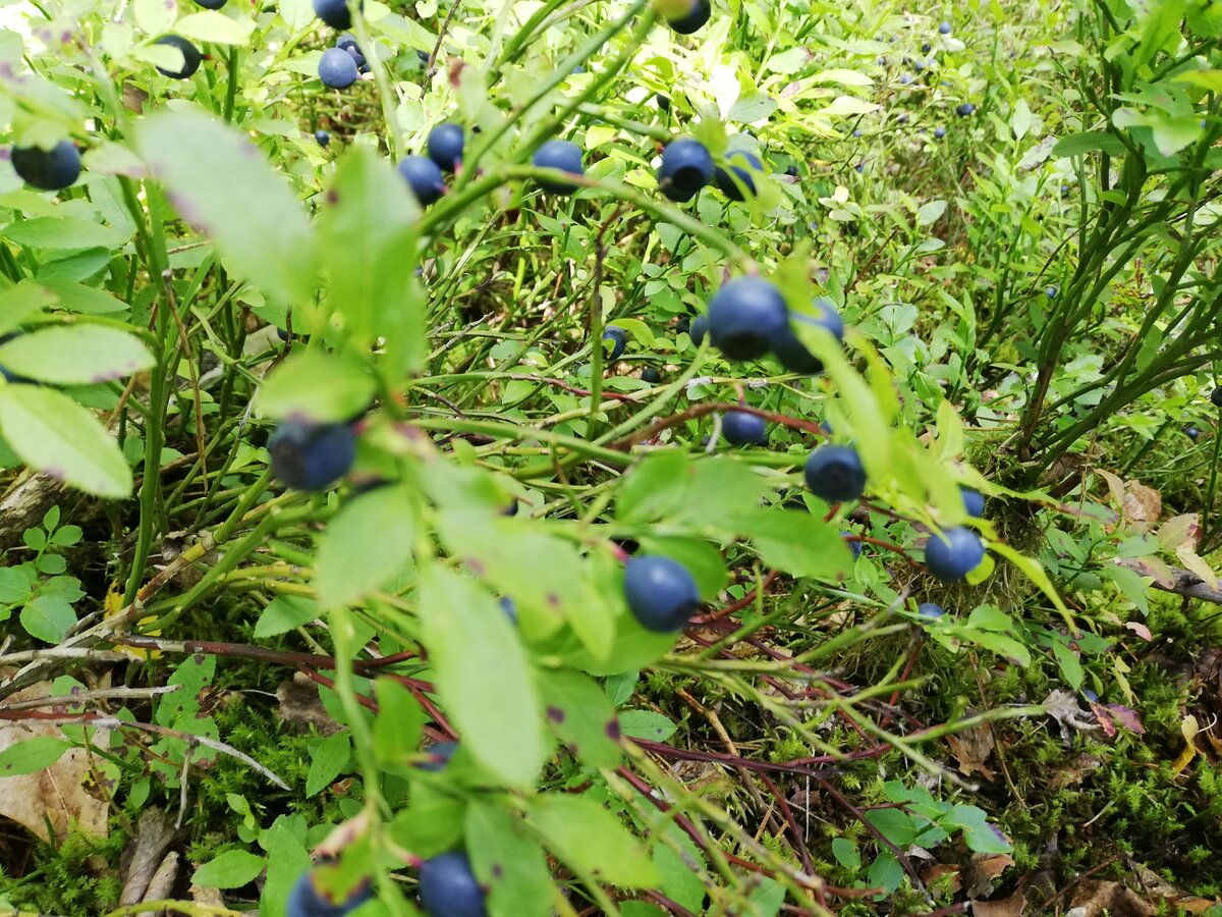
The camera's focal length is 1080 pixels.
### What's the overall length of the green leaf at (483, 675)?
Around 2.2 centimetres.

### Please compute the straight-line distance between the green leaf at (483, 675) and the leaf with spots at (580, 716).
Around 3.0 centimetres.

